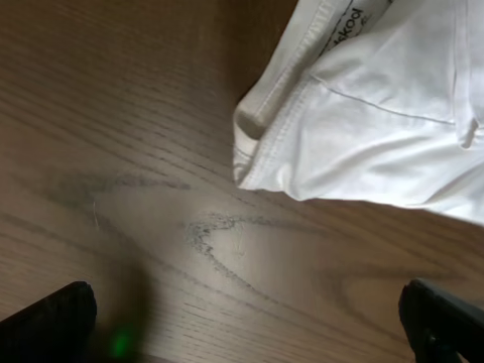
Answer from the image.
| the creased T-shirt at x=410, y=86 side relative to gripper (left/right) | Right. |
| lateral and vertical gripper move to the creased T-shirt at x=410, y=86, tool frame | Right 9.4cm, then up 3.9cm. |
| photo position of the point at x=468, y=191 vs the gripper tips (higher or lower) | Higher. |
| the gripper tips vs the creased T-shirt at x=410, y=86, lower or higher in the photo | Lower. |
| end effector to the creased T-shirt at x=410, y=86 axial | 12.2cm. |
